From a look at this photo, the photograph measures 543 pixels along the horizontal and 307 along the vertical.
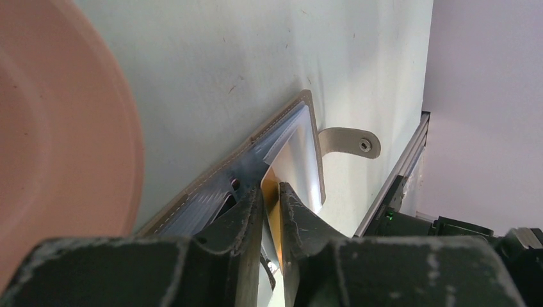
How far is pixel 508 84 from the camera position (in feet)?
1.573

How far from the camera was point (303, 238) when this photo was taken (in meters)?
0.074

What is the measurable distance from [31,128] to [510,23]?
0.610m

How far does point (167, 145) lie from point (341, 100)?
160mm

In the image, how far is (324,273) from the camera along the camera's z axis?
0.131 ft

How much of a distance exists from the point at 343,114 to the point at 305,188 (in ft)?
0.272

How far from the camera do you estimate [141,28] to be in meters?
0.090

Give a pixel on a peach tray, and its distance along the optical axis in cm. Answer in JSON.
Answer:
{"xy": [57, 128], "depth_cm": 7.3}

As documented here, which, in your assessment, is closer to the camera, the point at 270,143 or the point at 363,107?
the point at 270,143

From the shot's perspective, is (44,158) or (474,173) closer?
(44,158)

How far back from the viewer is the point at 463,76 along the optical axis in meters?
0.512

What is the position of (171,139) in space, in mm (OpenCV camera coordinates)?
(-40, -6, 108)

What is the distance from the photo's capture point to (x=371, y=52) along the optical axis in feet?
0.843

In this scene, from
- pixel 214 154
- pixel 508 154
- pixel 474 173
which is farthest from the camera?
pixel 474 173

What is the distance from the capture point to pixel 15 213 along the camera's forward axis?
0.069 m

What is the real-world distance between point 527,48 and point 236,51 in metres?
0.546

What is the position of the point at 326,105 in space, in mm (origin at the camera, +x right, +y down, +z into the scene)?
(41, -37, 207)

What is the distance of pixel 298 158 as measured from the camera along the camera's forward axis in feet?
0.574
